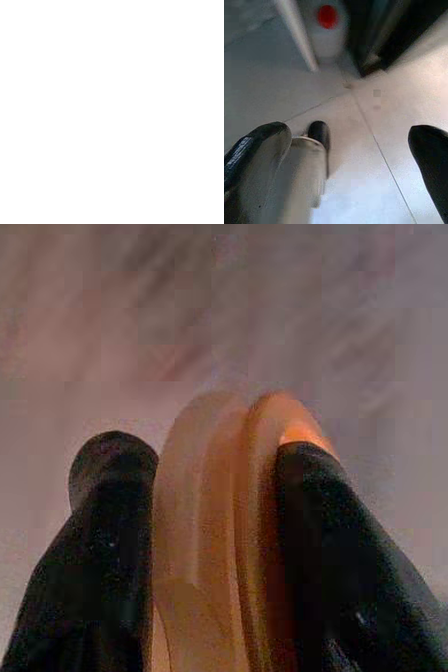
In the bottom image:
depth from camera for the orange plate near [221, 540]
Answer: 0.071 m
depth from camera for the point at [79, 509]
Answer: 0.068 m
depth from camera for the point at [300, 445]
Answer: 0.091 m
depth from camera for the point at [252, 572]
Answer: 0.068 m
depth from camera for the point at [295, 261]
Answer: 0.755 m
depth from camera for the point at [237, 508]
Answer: 0.074 m
